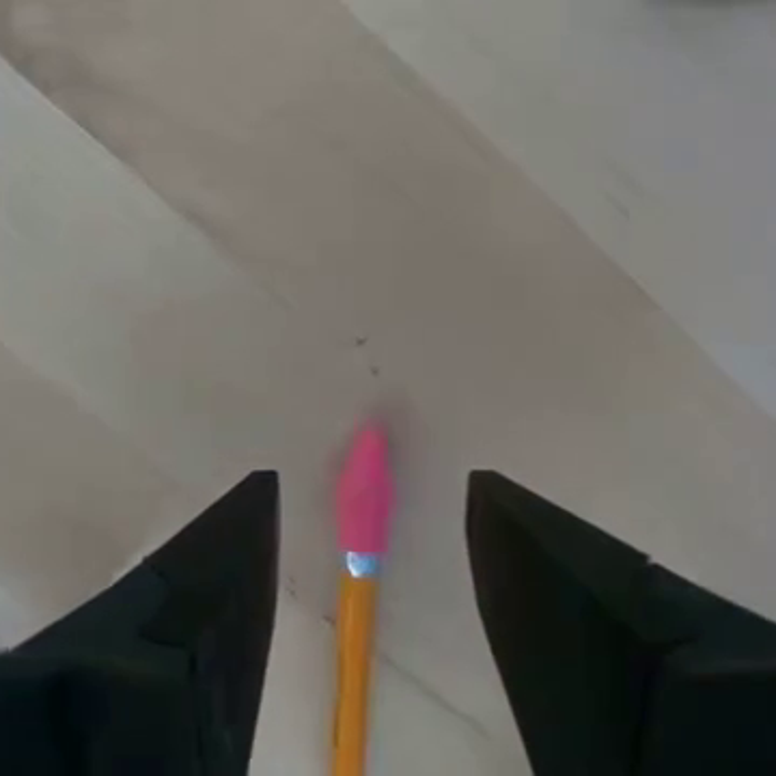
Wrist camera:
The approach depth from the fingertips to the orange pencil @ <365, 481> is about 1.5 in.
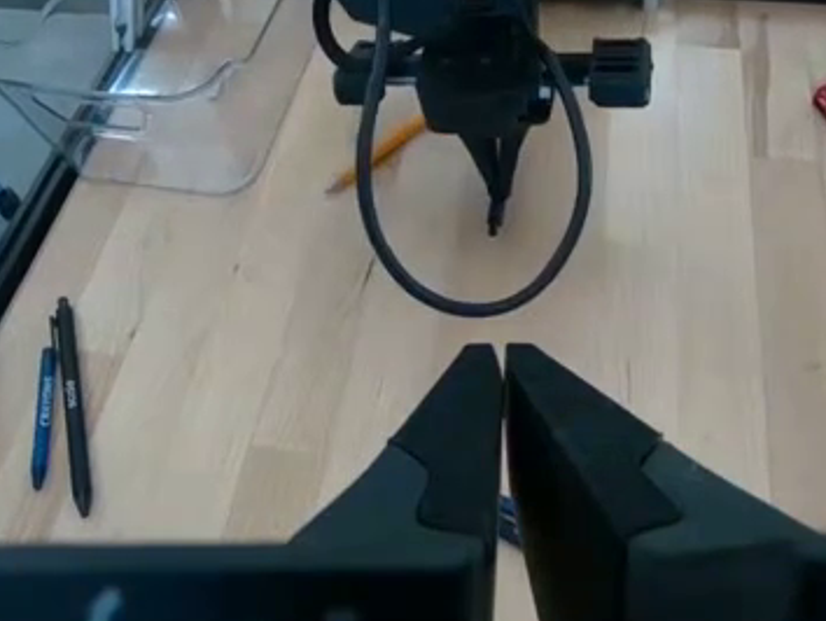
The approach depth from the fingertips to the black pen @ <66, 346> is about 12.5 in.
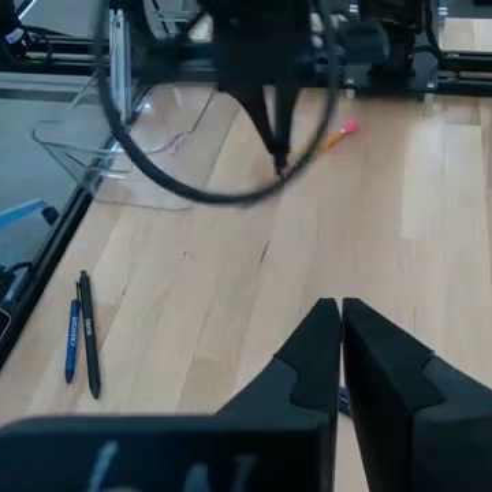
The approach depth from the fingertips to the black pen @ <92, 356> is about 10.5 in.
